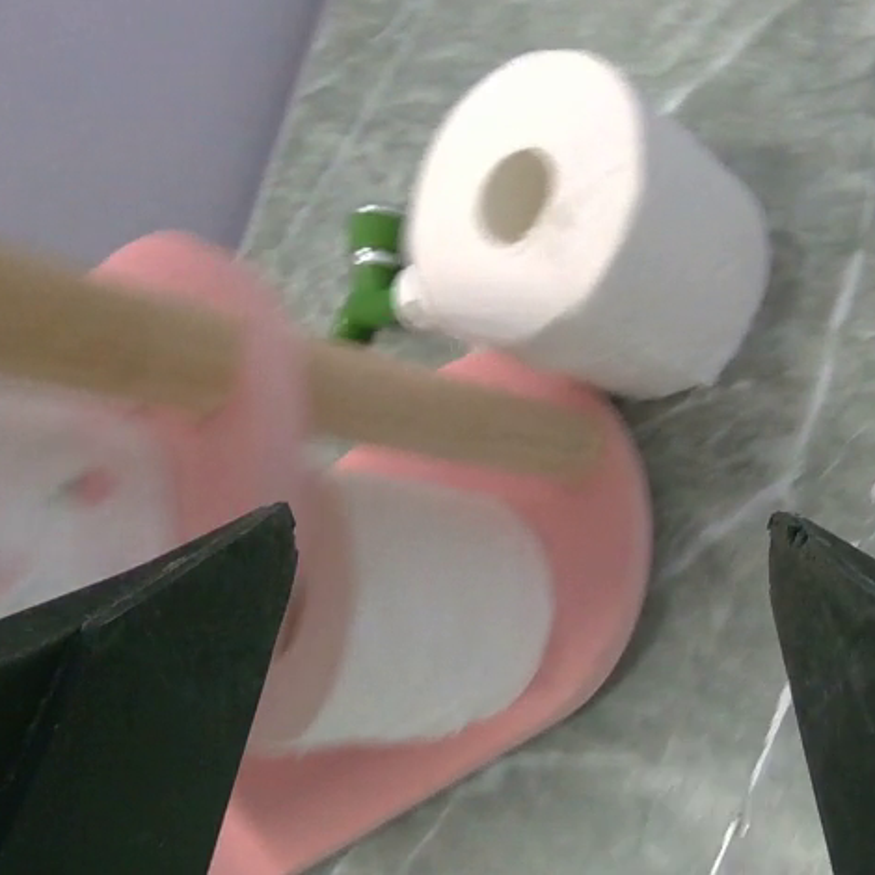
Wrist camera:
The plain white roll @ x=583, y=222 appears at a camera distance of 11 in.
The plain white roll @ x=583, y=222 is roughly 4 in across.
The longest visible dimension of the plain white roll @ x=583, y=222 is 6 in.
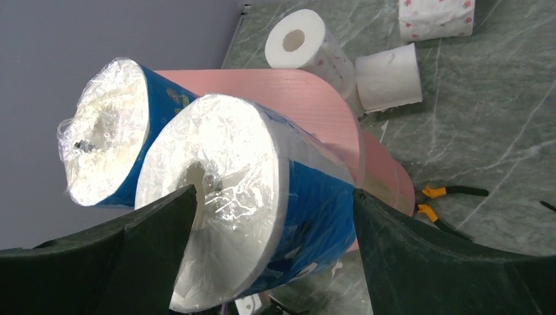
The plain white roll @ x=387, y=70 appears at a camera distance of 19 in.
